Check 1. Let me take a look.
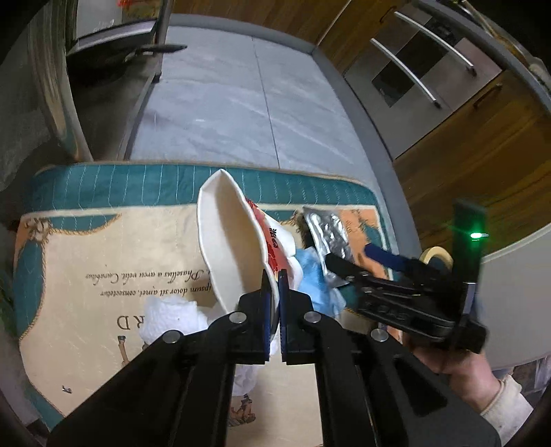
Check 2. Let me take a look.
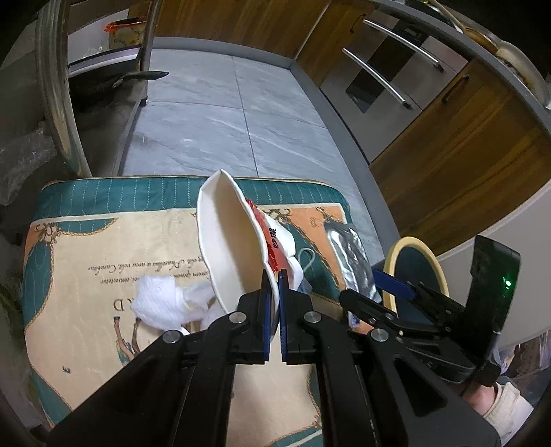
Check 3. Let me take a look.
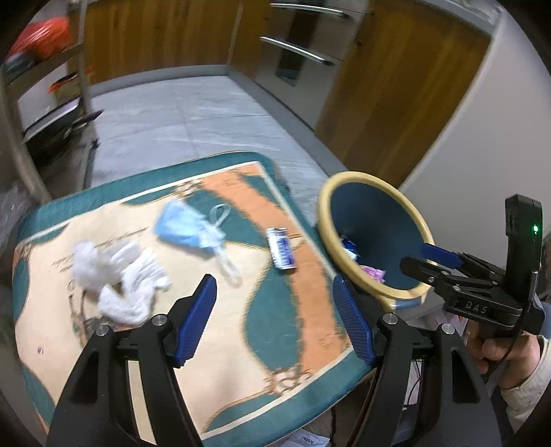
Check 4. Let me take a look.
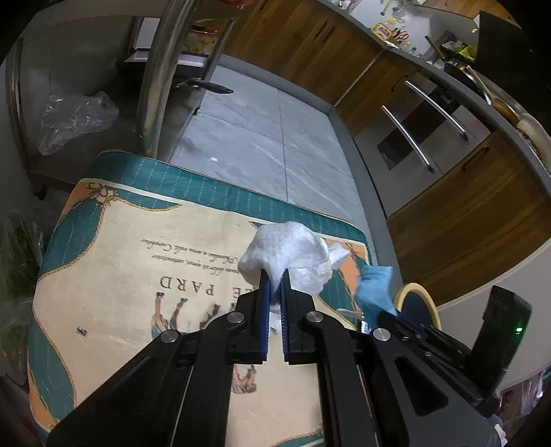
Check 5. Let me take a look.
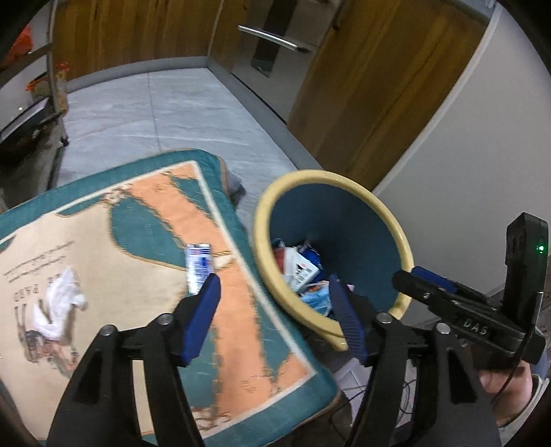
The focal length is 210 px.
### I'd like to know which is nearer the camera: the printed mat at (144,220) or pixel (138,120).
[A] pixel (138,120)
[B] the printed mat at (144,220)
[B]

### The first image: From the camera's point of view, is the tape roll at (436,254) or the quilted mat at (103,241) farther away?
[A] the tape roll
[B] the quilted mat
[A]

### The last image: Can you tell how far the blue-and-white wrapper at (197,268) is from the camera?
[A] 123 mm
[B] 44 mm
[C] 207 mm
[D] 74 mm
[C]

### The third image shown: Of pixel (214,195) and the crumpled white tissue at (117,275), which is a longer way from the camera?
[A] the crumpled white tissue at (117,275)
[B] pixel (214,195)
[B]

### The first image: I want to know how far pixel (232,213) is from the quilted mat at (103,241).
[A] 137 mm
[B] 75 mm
[A]

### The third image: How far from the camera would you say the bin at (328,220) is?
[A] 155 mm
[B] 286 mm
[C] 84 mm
[B]

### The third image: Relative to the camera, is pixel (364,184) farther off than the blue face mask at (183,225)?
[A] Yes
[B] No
[A]

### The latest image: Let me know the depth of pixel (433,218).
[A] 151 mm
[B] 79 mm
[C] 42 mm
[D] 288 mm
[D]

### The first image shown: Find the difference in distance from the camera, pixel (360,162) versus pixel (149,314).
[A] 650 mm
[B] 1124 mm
[A]

